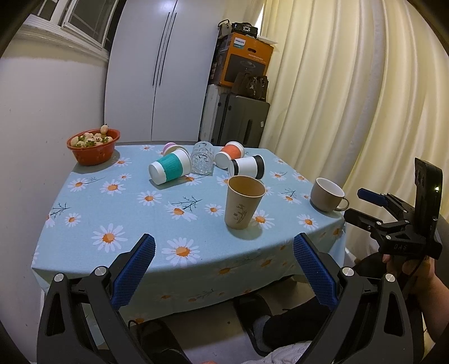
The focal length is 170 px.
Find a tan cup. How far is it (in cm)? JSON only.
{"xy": [245, 201], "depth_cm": 28.8}
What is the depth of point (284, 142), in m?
1.283
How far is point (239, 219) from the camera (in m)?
0.315
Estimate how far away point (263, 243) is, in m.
0.312
